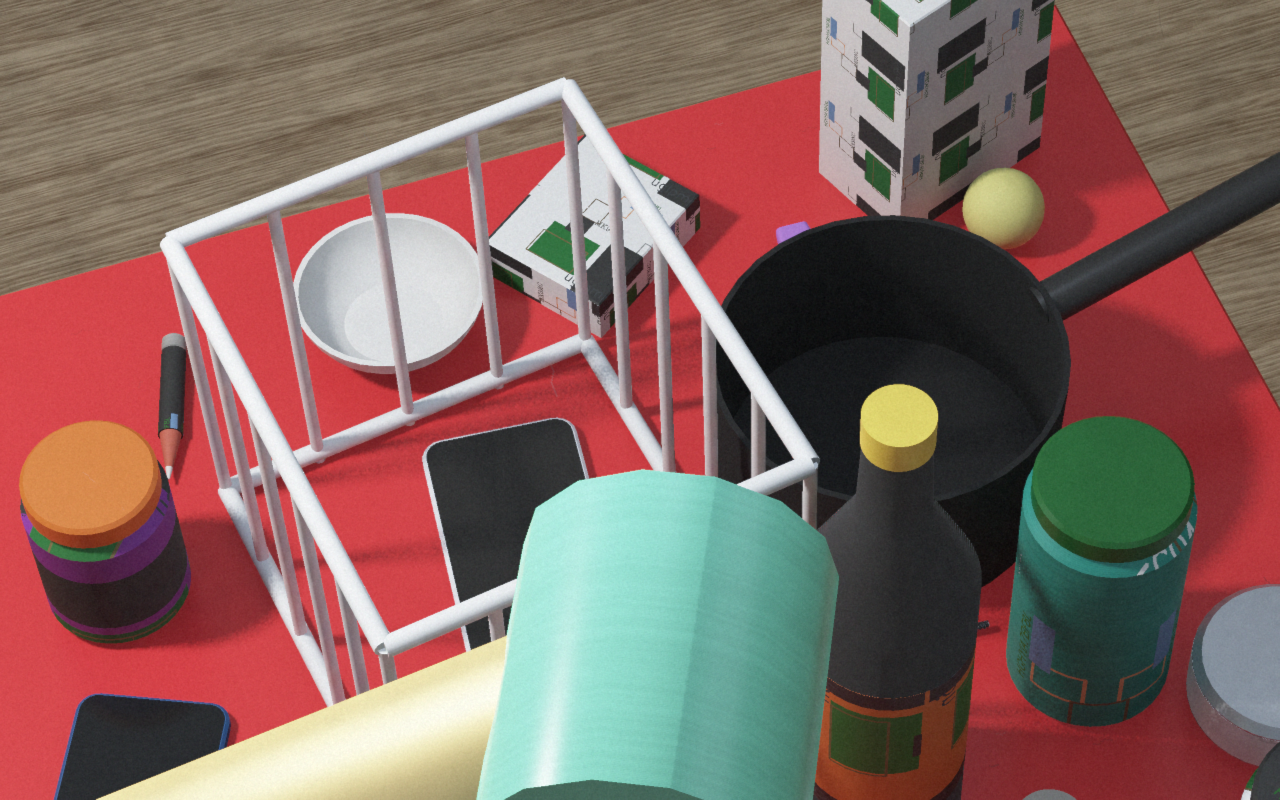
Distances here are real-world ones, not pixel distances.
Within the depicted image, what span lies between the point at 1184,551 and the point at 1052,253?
0.300 metres

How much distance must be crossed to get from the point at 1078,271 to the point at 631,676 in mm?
775

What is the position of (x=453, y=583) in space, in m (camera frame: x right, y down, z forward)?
(-0.090, 0.088, 1.619)

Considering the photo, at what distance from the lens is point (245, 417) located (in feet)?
5.546

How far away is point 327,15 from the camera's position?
2.999m

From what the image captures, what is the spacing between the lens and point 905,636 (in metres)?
1.377

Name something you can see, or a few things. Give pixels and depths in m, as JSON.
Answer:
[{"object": "bowl", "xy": [357, 297], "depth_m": 1.728}, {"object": "pot", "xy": [937, 340], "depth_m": 1.696}]

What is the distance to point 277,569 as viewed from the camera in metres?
1.626

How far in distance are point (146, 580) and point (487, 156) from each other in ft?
4.453

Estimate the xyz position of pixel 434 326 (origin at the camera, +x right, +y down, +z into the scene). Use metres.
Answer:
(-0.105, -0.037, 1.715)

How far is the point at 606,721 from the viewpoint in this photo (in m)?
0.864

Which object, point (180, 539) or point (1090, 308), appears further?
point (1090, 308)

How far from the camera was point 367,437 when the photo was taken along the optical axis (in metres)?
1.672

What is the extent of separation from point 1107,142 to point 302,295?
433 mm

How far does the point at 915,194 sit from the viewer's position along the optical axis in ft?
5.640

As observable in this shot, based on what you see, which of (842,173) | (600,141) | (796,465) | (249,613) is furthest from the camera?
(842,173)

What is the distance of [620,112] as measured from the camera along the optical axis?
2923 millimetres
